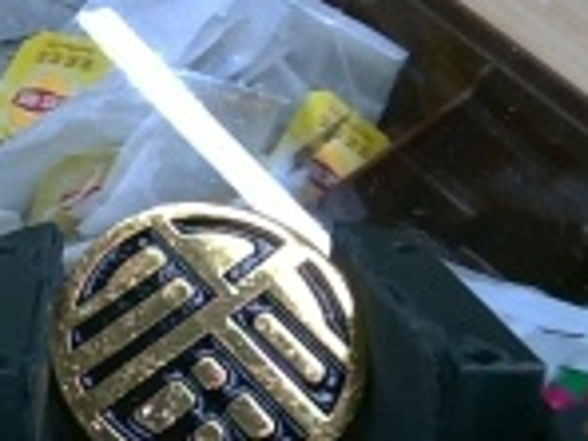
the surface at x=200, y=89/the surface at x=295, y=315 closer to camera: the surface at x=295, y=315
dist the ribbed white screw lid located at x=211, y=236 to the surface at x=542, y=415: not in this picture
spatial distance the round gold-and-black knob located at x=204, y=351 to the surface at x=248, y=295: 8 mm
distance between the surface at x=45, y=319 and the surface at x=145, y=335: 11 mm
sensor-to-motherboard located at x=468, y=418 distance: can't see any motherboard
